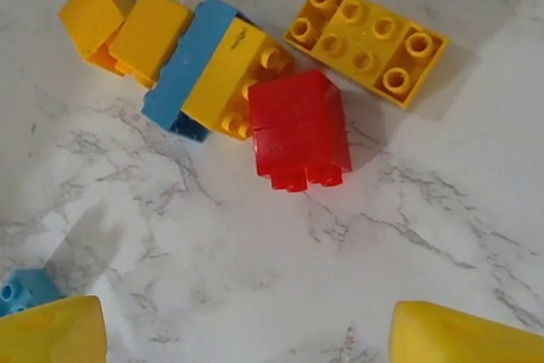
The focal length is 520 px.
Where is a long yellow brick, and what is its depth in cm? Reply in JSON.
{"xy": [364, 44], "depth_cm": 21.4}
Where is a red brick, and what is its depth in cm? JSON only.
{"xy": [298, 130], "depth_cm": 20.5}
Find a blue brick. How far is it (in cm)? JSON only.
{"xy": [188, 68], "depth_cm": 23.6}
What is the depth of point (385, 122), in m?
0.223
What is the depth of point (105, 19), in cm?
26.6
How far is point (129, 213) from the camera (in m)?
0.273
